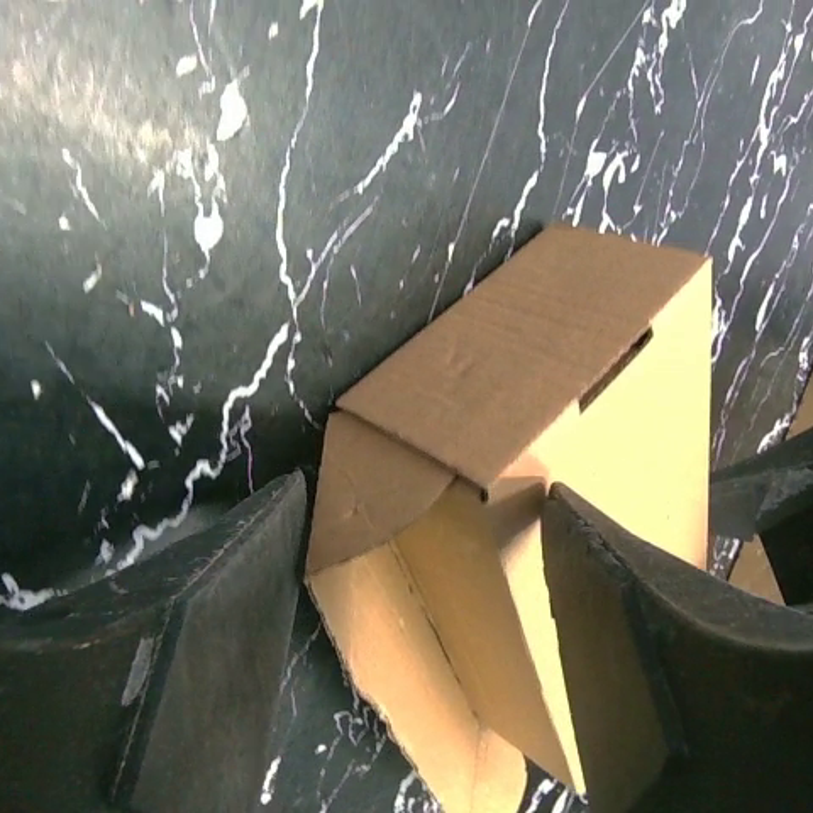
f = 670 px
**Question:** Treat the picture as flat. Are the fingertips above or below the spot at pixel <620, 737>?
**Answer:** above

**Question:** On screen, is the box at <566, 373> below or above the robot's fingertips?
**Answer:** above

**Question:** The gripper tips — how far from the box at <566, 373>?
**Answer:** 43 millimetres

